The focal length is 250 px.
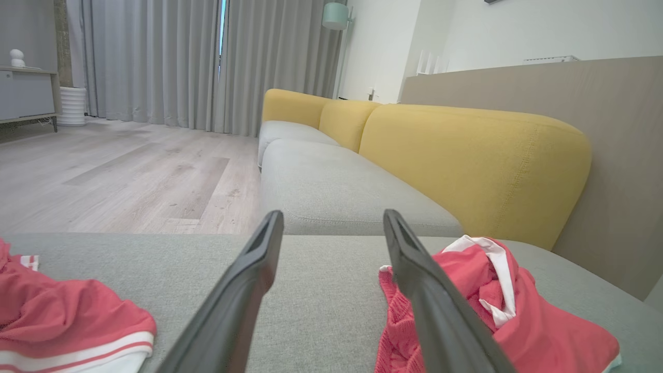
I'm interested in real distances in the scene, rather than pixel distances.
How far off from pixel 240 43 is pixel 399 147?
284.4cm

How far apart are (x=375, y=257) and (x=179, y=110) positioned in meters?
3.552

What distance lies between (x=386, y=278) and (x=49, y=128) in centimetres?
315.6

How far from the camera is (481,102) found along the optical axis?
46.15 inches

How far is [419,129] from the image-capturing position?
1087 mm

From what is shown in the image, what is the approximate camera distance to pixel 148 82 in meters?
2.909

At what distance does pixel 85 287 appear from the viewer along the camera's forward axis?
0.191 meters

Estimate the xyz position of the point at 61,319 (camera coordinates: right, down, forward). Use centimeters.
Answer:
(-18.3, 8.2, 16.1)

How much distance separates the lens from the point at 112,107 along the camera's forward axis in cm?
289.0

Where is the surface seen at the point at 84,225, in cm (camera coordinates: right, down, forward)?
(-95.0, 10.3, 93.5)

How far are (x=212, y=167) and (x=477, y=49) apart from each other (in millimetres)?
1939

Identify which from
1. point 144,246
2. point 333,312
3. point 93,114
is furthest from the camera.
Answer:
point 93,114

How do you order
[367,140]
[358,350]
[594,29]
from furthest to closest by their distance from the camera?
[367,140], [594,29], [358,350]

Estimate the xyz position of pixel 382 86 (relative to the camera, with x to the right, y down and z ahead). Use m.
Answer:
(0.416, -0.933, 2.103)

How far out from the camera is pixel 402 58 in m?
1.824

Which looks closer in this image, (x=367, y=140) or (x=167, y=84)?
(x=367, y=140)

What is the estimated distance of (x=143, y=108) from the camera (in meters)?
2.997

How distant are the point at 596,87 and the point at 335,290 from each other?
41.18 inches

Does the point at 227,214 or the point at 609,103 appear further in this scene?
the point at 227,214

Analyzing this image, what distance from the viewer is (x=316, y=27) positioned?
318.1cm

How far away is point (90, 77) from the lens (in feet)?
8.953

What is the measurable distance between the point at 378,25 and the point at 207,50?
2054 mm
